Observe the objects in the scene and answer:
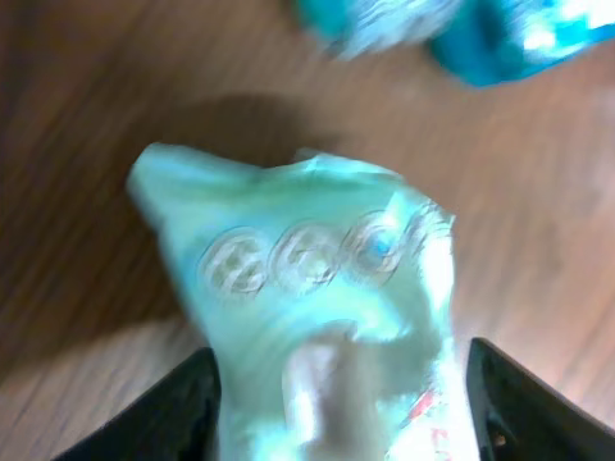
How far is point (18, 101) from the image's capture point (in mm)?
97

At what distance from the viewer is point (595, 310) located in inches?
7.47

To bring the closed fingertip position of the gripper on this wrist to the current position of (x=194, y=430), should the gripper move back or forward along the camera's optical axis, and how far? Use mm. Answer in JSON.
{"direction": "back", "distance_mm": 20}

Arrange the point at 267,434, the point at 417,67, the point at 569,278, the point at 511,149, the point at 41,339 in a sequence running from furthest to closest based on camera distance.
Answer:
the point at 569,278 > the point at 511,149 > the point at 417,67 > the point at 41,339 > the point at 267,434

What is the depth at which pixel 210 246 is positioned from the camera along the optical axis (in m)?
0.09

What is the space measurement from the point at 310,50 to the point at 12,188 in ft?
0.27

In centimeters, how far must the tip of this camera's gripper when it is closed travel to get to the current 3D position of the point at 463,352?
8.6

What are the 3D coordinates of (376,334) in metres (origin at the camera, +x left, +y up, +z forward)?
(-0.014, -0.022, 0.086)

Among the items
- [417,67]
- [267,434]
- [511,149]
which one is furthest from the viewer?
[511,149]

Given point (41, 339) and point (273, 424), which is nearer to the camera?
point (273, 424)

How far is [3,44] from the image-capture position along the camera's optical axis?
94 millimetres

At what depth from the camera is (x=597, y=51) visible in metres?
0.17

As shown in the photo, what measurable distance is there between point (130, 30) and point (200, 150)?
3.3 cm

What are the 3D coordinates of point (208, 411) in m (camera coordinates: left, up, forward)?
(0.019, -0.035, 0.082)

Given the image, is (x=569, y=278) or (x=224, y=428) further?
(x=569, y=278)

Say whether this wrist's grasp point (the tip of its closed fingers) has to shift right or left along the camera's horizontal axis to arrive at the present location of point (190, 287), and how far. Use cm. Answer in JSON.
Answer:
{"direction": "left", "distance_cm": 3.0}

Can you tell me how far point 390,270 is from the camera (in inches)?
3.39

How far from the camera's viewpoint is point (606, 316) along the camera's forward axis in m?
0.19

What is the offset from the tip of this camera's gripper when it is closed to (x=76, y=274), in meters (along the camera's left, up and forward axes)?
(0.063, 0.024, 0.012)

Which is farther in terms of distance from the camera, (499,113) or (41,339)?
(499,113)

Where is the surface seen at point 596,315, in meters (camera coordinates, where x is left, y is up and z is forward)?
(-0.139, -0.041, 0.191)

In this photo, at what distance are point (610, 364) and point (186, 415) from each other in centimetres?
22.1

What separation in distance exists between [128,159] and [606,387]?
0.24 meters

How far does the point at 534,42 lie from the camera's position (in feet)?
0.36

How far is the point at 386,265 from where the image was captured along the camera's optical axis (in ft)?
0.28
